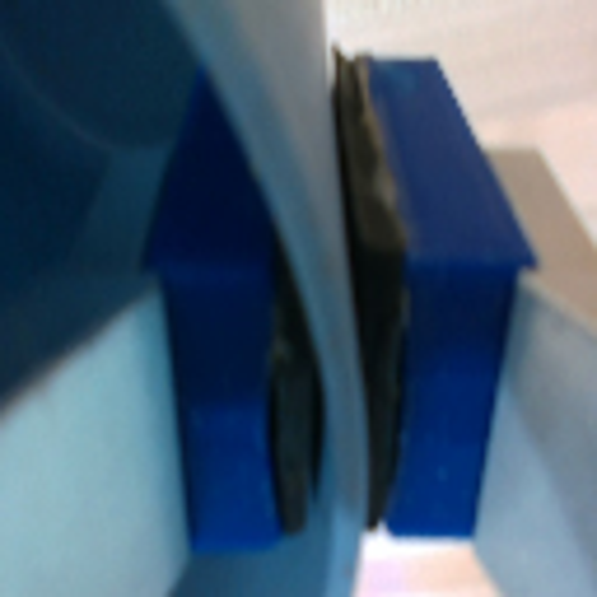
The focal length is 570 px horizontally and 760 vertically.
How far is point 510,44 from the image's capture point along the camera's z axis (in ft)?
0.61

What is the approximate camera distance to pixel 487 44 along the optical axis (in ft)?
0.61

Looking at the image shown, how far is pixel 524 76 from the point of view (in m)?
0.19

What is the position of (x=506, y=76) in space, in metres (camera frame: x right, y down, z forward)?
(0.068, -0.054, 0.191)

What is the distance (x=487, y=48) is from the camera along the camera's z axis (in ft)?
0.61

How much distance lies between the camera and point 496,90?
193 millimetres

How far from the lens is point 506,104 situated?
196mm

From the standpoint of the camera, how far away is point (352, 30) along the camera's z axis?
18.9cm

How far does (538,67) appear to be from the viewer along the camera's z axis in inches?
7.46
